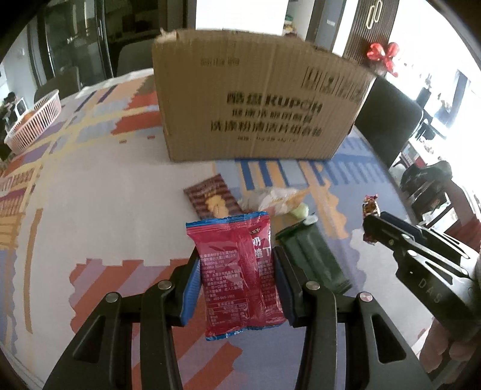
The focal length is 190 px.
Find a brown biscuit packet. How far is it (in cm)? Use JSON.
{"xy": [211, 198], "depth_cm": 18.8}
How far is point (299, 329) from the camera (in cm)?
13.4
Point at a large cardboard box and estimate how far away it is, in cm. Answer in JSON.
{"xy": [236, 94], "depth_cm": 15.0}
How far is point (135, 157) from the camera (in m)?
0.223
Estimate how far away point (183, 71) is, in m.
0.123
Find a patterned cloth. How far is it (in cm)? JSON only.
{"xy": [96, 210], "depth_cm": 17.5}
